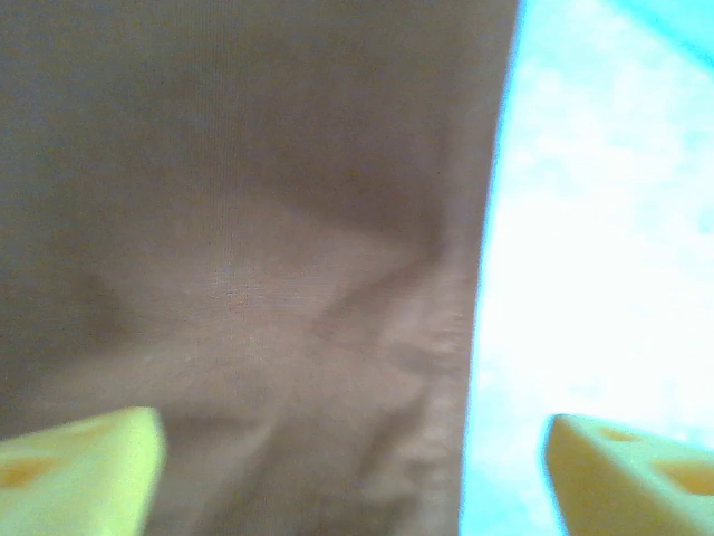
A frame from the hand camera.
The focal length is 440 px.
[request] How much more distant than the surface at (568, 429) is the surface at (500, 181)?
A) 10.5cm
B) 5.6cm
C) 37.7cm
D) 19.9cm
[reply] A) 10.5cm
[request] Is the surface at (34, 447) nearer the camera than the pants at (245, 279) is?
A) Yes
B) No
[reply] A) Yes
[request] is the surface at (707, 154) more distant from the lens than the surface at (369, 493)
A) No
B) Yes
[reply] B) Yes
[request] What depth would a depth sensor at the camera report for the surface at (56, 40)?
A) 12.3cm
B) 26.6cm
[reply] A) 12.3cm
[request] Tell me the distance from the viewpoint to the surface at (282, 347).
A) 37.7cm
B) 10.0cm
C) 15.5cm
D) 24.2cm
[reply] C) 15.5cm
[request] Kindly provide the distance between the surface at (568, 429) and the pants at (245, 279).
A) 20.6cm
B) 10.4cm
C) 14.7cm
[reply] B) 10.4cm
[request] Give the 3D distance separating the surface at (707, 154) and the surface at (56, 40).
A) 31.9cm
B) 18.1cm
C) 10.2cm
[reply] A) 31.9cm
